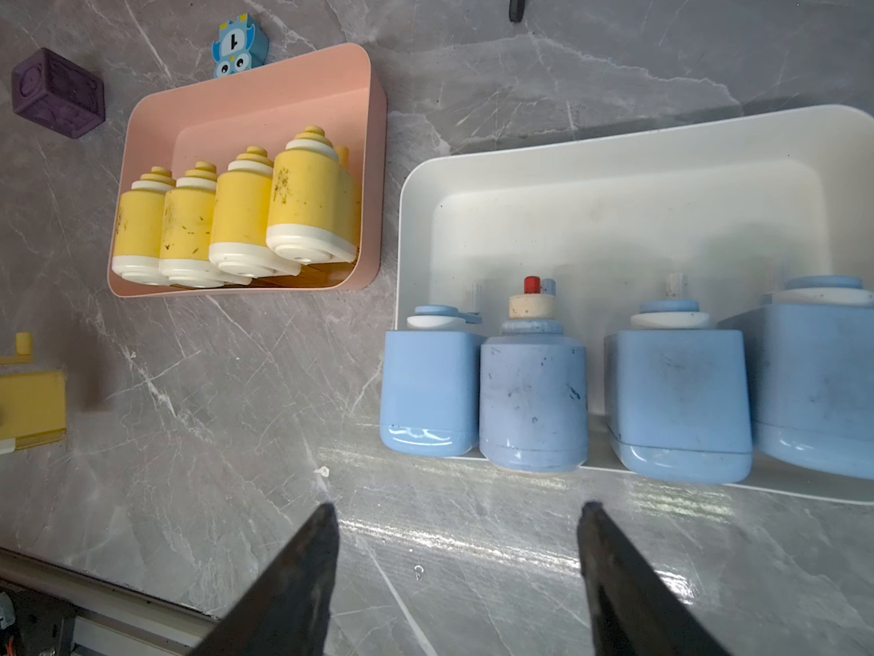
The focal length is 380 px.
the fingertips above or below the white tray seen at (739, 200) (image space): Below.
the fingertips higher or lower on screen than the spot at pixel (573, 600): Higher.
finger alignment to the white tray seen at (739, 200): Right by 17.6 centimetres / up by 3.4 centimetres.
